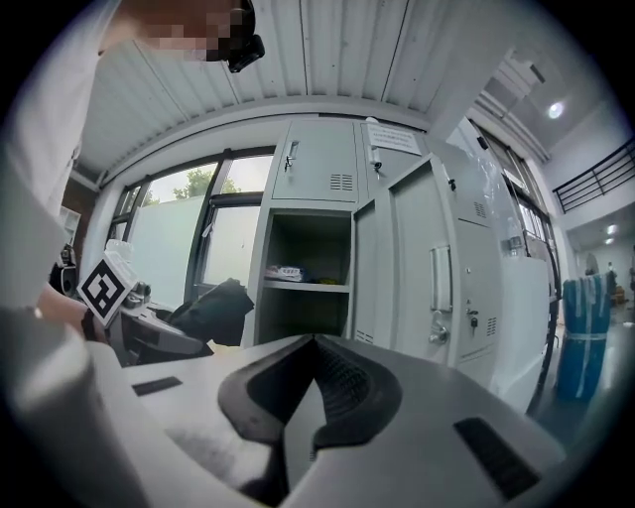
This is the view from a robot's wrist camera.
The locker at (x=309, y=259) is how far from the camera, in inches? About 31.1 in from the camera.
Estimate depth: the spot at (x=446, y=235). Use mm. 166 mm or so.
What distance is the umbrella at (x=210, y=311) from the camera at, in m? Maybe 0.185 m.
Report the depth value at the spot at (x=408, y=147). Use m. 0.458 m or so.
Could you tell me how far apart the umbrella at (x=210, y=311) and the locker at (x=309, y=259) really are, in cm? My estimate is 61.9 cm.
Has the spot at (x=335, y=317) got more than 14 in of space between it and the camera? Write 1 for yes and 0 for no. 1
